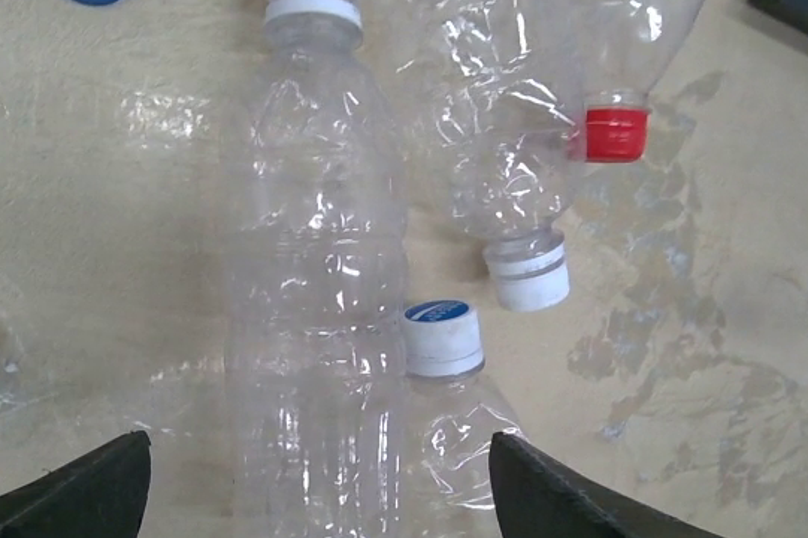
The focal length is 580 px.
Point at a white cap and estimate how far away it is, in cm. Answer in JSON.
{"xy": [441, 328], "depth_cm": 21.1}
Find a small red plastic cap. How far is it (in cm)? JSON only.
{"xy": [617, 132], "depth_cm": 22.7}
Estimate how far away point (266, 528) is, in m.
0.190
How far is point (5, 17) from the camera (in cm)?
17.3
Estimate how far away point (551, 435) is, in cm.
31.3
